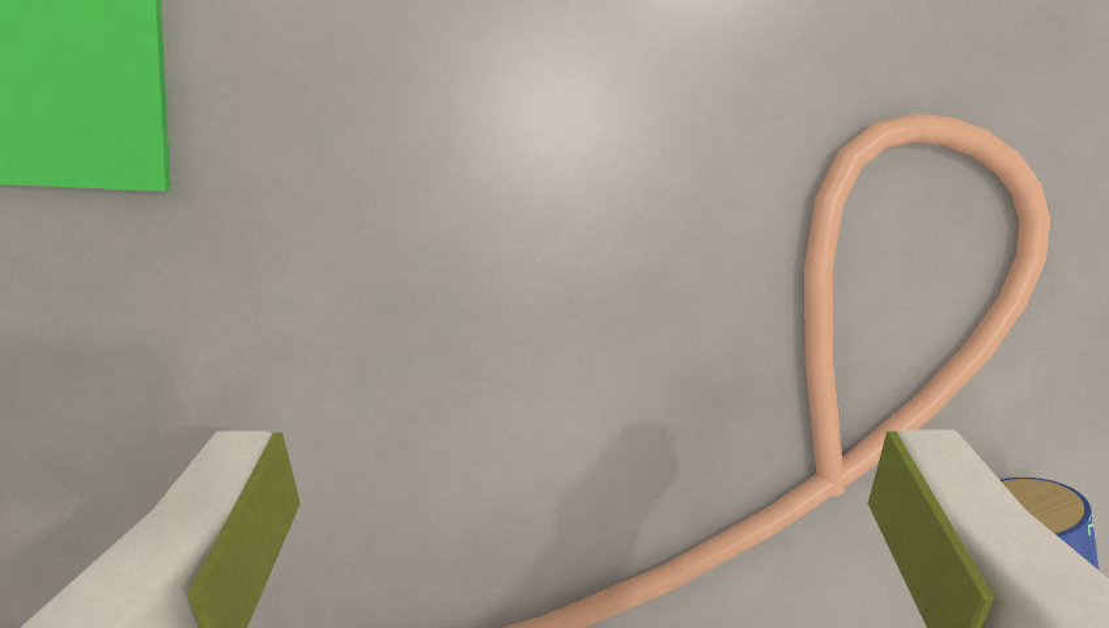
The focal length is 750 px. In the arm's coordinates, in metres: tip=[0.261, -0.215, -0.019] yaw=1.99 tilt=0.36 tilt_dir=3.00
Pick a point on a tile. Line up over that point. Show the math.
Tile: pixel (83, 94)
Where the gripper would land: (535, 375)
Error right in the image: about -0.083 m
Error up in the image: about 0.060 m
Image right, in the arm's axes = (cos(yaw), sin(yaw)) = (cos(1.99), sin(1.99)) = (-0.407, 0.913)
Image up, in the arm's axes = (-sin(yaw), cos(yaw)) = (-0.913, -0.407)
Move = error right * image right + error up * image up = -0.083 * (-0.407, 0.913) + 0.060 * (-0.913, -0.407) = (-0.021, -0.100) m
Target = tip + move = (0.261, -0.215) + (-0.021, -0.100) = (0.240, -0.315) m
Length of the move = sqrt((-0.021)^2 + (-0.100)^2) = 0.102 m
Already lined up (within 0.02 m)? 0.102 >= 0.02, so no
